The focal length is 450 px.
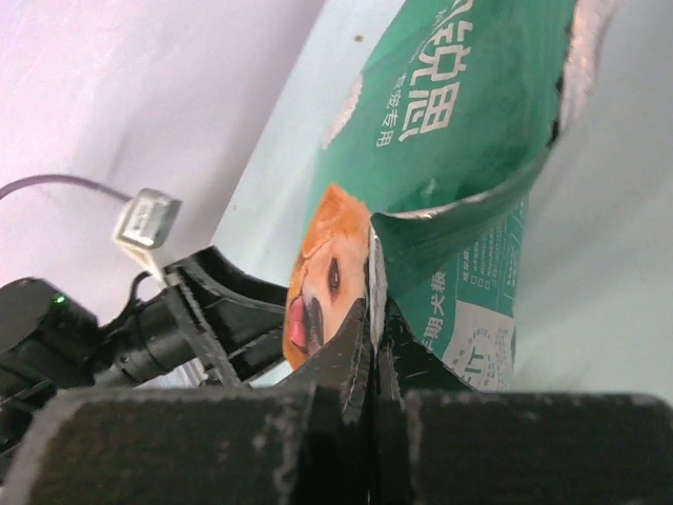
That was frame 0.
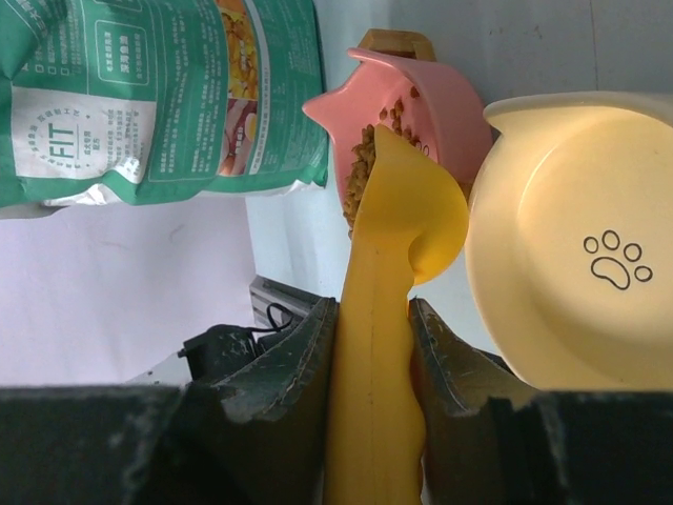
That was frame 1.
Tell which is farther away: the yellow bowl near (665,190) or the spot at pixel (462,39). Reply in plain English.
The spot at pixel (462,39) sits farther back.
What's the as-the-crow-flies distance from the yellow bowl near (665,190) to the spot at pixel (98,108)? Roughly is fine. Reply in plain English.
~281 millimetres
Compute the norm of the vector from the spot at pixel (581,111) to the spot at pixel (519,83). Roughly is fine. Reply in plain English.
That's roughly 88 millimetres.
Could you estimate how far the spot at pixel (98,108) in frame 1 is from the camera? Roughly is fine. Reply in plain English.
265 millimetres or so.
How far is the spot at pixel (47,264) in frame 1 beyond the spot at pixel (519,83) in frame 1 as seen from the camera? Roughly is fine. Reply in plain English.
About 517 millimetres further away.
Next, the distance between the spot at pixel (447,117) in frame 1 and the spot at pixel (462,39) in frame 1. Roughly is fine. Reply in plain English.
I'd say 78 millimetres.
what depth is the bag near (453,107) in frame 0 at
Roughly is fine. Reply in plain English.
Roughly 151 millimetres from the viewpoint.
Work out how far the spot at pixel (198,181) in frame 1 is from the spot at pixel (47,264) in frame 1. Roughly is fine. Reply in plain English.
I'd say 539 millimetres.
